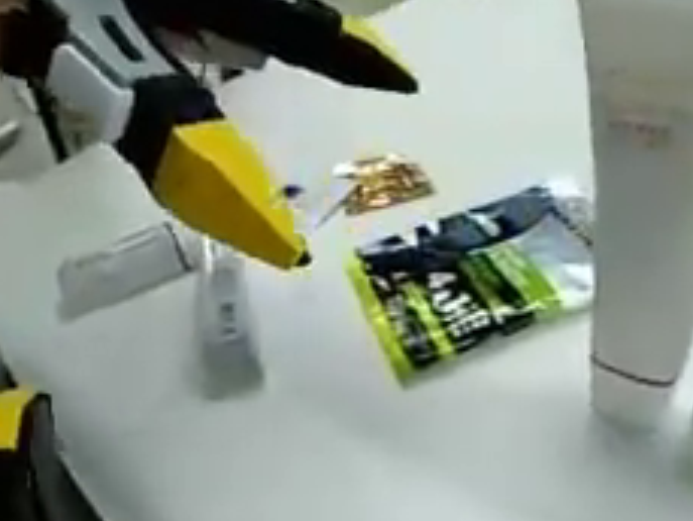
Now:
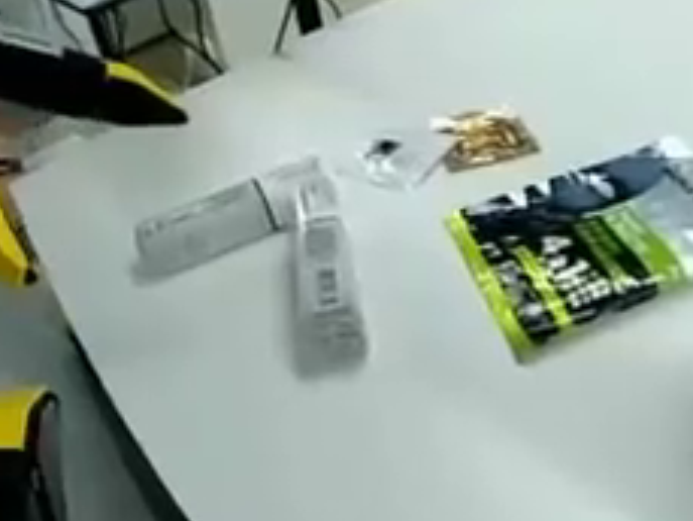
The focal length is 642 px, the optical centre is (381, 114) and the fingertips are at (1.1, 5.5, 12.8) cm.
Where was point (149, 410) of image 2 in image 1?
[75, 436]
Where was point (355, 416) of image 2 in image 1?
[256, 438]
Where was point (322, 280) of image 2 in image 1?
[223, 313]
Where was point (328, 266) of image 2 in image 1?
[229, 300]
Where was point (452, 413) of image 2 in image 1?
[345, 435]
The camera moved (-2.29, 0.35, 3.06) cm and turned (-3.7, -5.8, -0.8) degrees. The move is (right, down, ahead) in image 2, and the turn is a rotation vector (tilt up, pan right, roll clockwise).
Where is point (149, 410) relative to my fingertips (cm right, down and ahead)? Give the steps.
In image 1: (75, 436)
Lens distortion: too large to triangulate
Depth ≈ 27.4 cm
Right of the camera ≈ -11.3 cm
Down from the camera ≈ 14.4 cm
Offset = (right, down, depth) - fingertips = (-11.3, 14.4, 27.4) - (1.1, 5.5, 12.8) = (-12.4, 8.9, 14.6) cm
Would closing now pinch that exact spot? no
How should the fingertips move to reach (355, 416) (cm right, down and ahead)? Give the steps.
In image 1: (256, 438)
Lens distortion: too large to triangulate
Depth ≈ 25.8 cm
Right of the camera ≈ -1.1 cm
Down from the camera ≈ 13.2 cm
Offset = (right, down, depth) - fingertips = (-1.1, 13.2, 25.8) - (1.1, 5.5, 12.8) = (-2.2, 7.7, 13.0) cm
Would closing now pinch that exact spot? no
